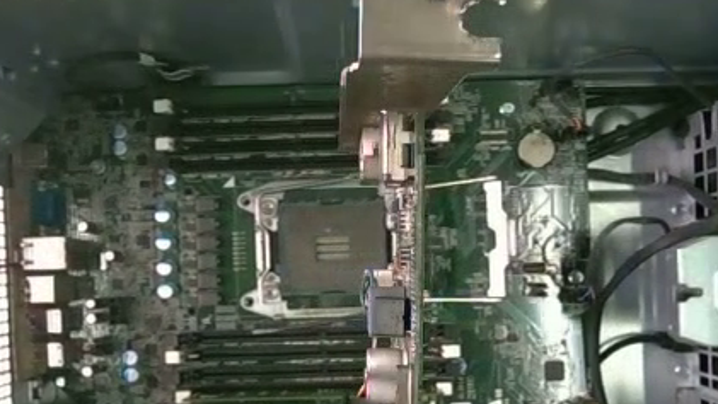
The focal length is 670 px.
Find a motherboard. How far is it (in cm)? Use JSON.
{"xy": [219, 229], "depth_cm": 37.2}
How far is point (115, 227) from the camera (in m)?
0.373
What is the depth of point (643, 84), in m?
0.378
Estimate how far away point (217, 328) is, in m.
0.372
